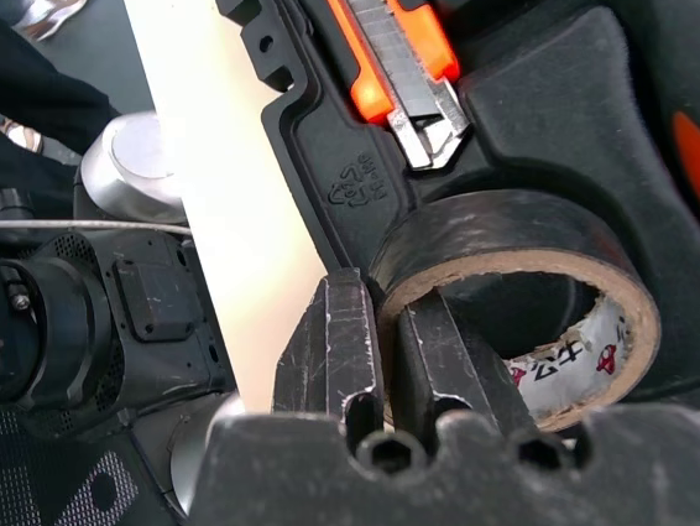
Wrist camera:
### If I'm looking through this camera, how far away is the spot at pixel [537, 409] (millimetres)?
approx. 99 millimetres

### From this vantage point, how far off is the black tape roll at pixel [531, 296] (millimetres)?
approx. 104 millimetres

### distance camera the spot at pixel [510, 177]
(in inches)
approx. 4.3 inches

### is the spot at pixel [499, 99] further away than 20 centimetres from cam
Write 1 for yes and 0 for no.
0

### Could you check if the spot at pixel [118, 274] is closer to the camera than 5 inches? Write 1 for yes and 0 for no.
0

